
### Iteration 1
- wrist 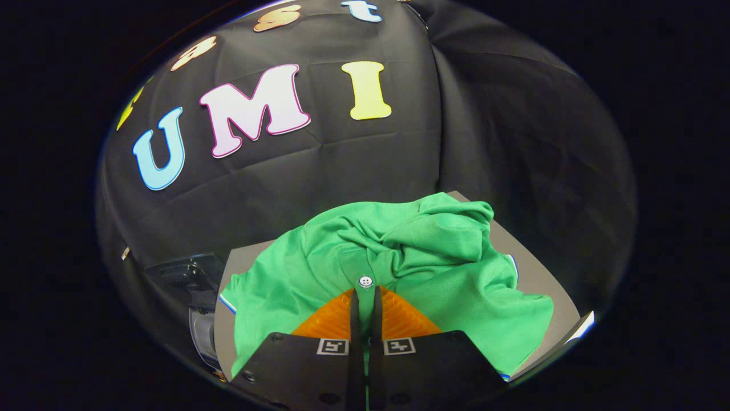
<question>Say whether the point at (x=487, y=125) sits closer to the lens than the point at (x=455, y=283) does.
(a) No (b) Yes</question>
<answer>a</answer>
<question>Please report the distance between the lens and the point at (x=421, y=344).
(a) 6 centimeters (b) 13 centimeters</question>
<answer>a</answer>

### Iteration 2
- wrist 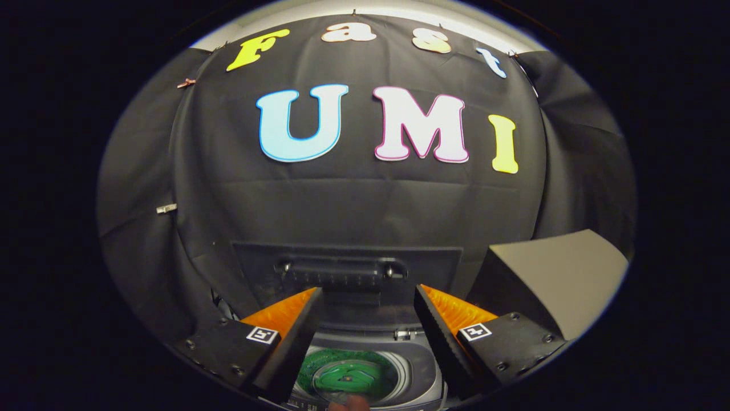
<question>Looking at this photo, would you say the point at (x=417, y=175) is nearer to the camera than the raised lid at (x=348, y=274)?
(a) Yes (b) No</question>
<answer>b</answer>
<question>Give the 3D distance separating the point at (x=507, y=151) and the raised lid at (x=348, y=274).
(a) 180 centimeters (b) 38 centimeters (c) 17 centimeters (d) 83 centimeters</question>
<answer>d</answer>
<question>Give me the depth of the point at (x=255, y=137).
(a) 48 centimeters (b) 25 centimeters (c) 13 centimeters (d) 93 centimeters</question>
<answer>a</answer>
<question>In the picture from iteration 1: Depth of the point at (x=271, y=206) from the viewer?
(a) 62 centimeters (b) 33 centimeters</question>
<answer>a</answer>
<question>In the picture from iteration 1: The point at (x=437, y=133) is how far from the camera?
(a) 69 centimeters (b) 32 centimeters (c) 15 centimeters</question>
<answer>a</answer>

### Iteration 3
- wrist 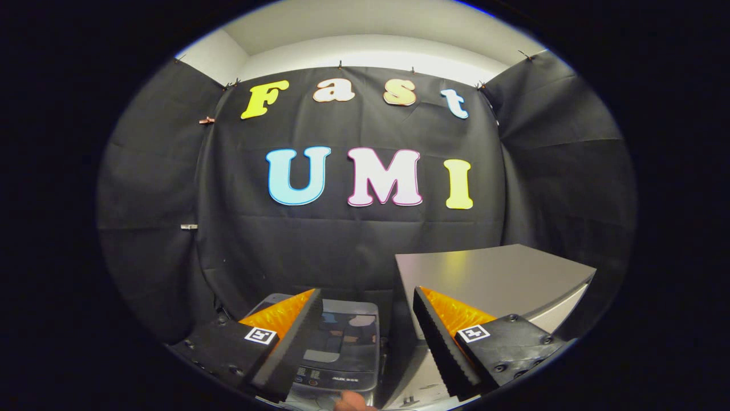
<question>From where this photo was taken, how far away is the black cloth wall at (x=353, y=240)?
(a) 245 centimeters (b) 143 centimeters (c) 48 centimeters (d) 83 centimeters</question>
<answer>d</answer>
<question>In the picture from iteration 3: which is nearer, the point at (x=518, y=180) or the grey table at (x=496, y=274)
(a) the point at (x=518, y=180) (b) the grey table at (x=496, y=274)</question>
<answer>b</answer>
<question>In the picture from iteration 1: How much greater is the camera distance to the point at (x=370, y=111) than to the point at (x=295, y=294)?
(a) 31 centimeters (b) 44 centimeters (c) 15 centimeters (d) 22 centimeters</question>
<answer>b</answer>
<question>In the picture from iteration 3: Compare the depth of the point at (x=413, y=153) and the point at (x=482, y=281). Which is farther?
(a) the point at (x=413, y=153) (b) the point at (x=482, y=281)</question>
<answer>a</answer>
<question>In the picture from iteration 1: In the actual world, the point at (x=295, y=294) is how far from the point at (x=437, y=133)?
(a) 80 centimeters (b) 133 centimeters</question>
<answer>a</answer>
